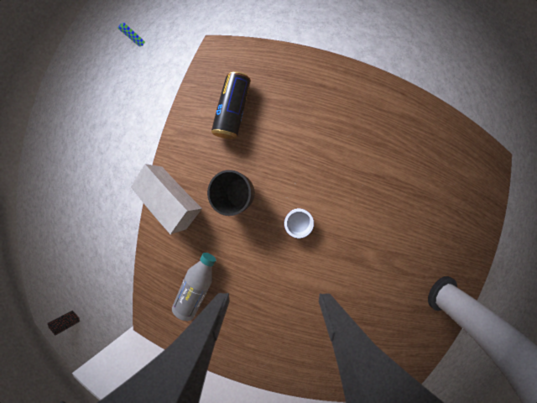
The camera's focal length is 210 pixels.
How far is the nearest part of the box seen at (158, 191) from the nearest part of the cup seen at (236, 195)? ~5.1 centimeters
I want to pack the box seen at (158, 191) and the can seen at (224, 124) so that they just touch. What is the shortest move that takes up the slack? ~13.3 centimeters
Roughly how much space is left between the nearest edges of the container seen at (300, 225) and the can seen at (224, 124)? ~17.6 centimeters
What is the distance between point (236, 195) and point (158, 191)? ~15.7 centimeters
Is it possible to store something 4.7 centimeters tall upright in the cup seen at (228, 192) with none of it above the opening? yep
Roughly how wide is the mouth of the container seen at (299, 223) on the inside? ~4.5 centimeters
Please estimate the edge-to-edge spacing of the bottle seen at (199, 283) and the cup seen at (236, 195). ~10.3 centimeters
